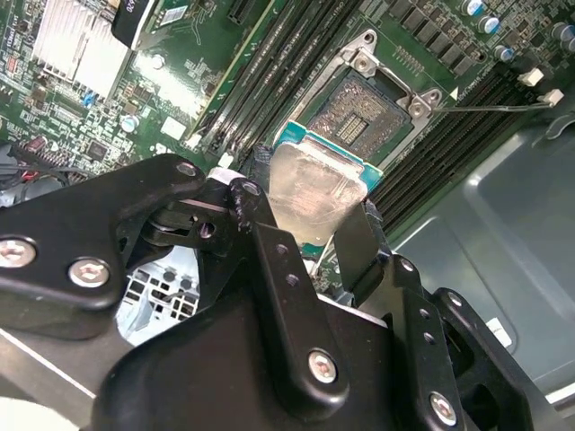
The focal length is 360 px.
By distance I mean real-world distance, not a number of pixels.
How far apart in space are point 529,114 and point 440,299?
184 millimetres

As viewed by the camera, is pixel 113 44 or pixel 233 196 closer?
pixel 233 196

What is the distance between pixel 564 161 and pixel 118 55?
262 millimetres

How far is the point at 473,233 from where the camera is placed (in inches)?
8.94

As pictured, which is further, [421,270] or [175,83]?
[421,270]

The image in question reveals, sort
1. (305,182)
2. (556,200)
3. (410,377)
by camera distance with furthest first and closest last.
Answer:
1. (556,200)
2. (305,182)
3. (410,377)

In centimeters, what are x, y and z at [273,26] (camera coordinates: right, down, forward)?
(-0.7, -10.4, 19.7)

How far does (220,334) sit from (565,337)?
165mm

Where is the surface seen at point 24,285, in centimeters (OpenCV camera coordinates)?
(-4.0, 1.1, 5.4)

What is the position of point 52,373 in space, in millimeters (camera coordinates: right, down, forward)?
(-35, 24, 53)

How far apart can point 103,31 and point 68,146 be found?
3.42 inches

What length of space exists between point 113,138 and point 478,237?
0.807 ft

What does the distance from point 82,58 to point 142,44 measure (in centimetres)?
7.4

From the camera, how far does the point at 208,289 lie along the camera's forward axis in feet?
0.335

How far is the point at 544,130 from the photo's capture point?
0.222 metres

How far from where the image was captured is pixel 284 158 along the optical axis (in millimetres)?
138

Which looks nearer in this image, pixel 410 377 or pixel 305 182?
pixel 410 377

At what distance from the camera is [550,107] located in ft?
0.688

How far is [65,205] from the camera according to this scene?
7.1 cm

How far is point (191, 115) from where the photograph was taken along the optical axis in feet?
0.752

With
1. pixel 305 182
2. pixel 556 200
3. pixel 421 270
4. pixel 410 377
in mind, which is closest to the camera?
pixel 410 377

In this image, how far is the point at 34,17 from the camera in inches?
7.75

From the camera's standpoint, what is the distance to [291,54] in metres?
0.206
